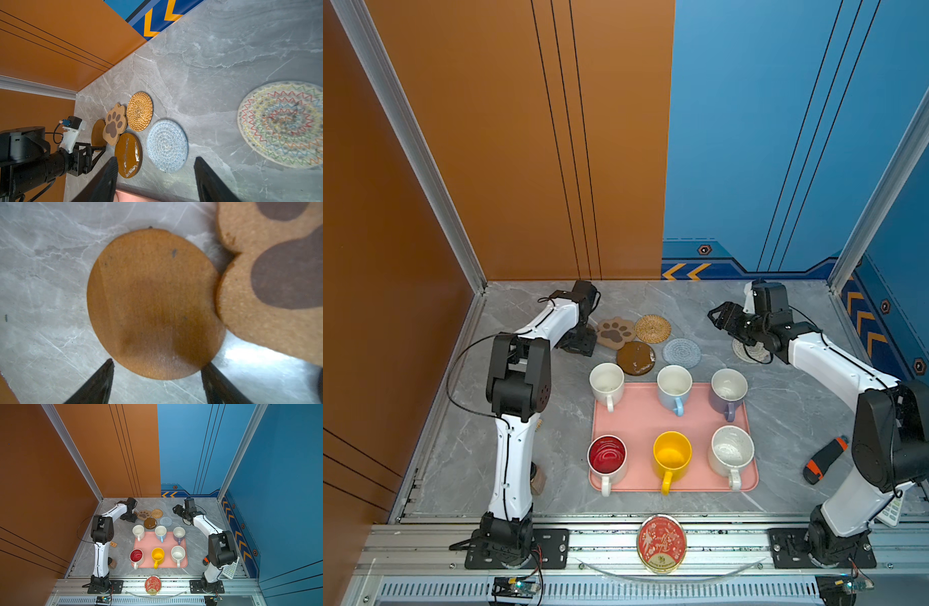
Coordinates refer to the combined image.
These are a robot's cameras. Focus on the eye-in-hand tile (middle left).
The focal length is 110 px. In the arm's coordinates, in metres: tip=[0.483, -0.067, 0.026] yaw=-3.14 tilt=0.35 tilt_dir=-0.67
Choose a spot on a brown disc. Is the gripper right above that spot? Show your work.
Brown disc: at (150, 299)
Where the gripper would land: (156, 366)
Gap right in the image ≈ -0.005 m
Gap up in the image ≈ 0.053 m
Image right, in the arm's axes = (cos(yaw), sin(yaw)) = (cos(-3.14), sin(-3.14)) = (-1.000, -0.002)
Image up, in the arm's axes = (-sin(yaw), cos(yaw)) = (0.002, -1.000)
Move = gap right × image right + gap up × image up = -0.005 × (-1.000, -0.002) + 0.053 × (0.002, -1.000) = (0.005, -0.053) m
New position = tip + move = (0.483, -0.067) + (0.005, -0.053) = (0.488, -0.120) m
Distance to move = √(0.005² + (-0.053)²) = 0.053 m
Lined up (within 0.02 m)? 0.053 ≥ 0.02, so no
